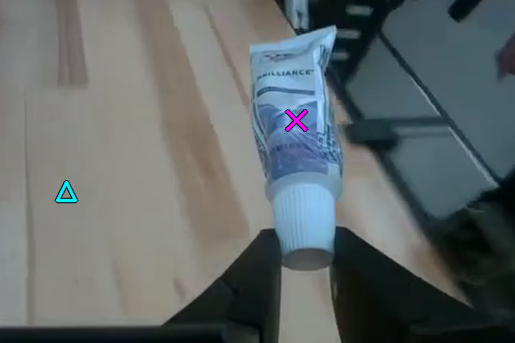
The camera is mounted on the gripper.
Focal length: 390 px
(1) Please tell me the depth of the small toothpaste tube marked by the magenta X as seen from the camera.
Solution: 0.109 m
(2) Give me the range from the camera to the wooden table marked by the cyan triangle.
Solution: 0.240 m
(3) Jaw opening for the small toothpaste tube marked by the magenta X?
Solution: 0.023 m
